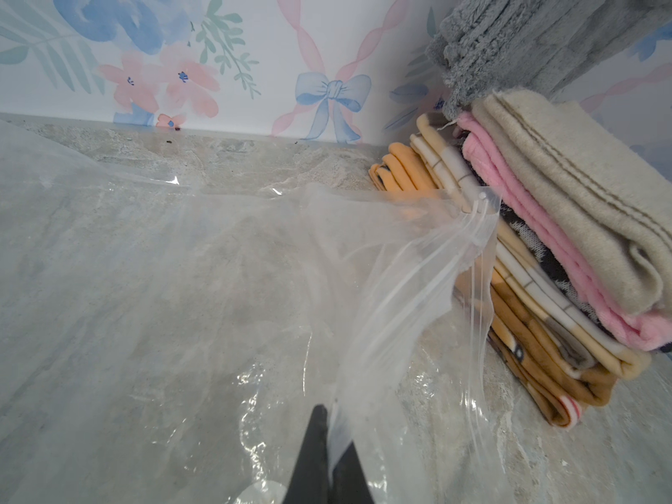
Q1. Determine whether the surface at x=629, y=468 or the surface at x=234, y=472 is closer to the camera. Tell me briefly.
A1. Pretty sure it's the surface at x=234, y=472.

Q2. Depth to the surface at x=487, y=65, please. Report lengths in cm. Tell me briefly.
A2. Around 37.7 centimeters.

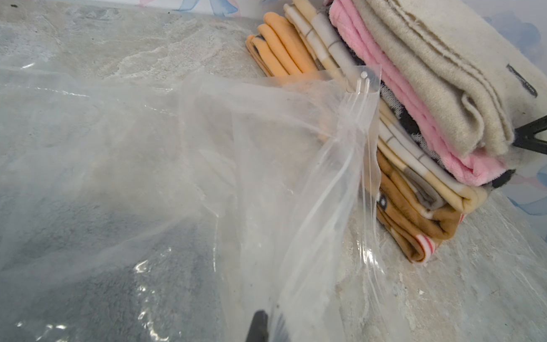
Q3. Determine whether the surface at x=356, y=53 or the surface at x=179, y=239 is closer to the camera. Tell me briefly.
A3. Pretty sure it's the surface at x=179, y=239.

Q4. Depth to the surface at x=201, y=31, please. Report lengths in cm. Tell me briefly.
A4. Around 47.2 centimeters.

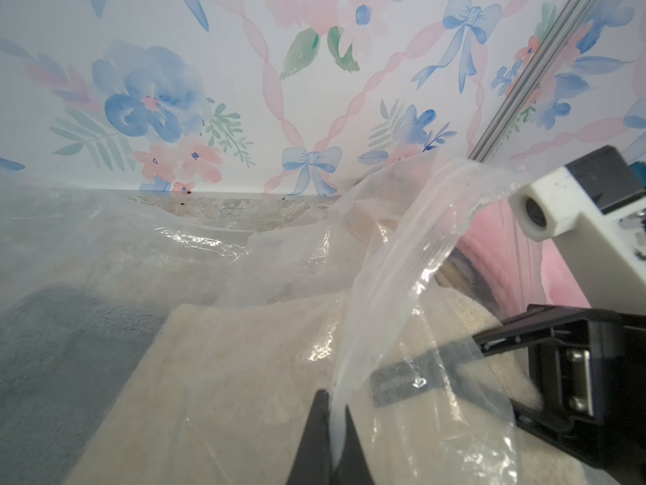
Q5. Determine whether the surface at x=62, y=78 or the surface at x=368, y=151 is closer to the camera. Tell me briefly.
A5. Pretty sure it's the surface at x=62, y=78.

Q6. Depth to the surface at x=95, y=359, please. Report lengths in cm. Tell me briefly.
A6. Around 29.7 centimeters.

